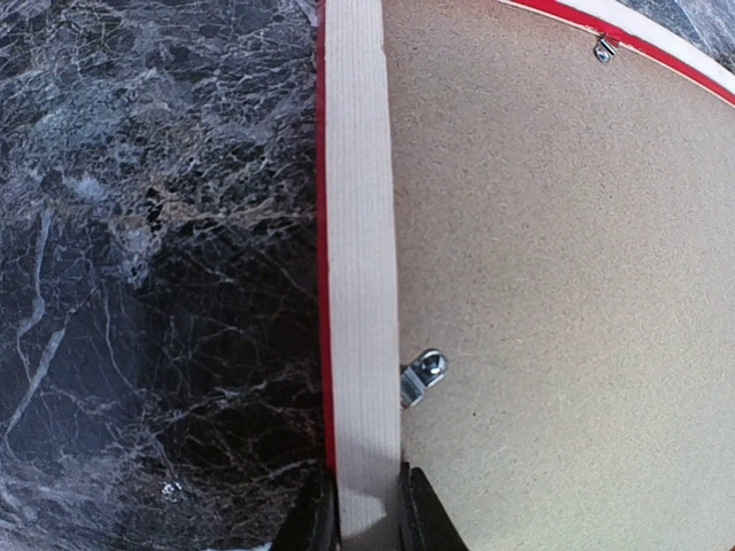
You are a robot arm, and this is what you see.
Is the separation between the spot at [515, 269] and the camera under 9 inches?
Yes
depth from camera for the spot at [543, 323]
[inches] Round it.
4 inches
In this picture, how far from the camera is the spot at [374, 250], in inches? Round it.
3 inches
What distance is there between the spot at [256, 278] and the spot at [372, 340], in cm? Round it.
3 centimeters
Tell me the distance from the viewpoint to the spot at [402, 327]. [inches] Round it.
4 inches
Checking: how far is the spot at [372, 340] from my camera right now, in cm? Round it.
9 centimeters
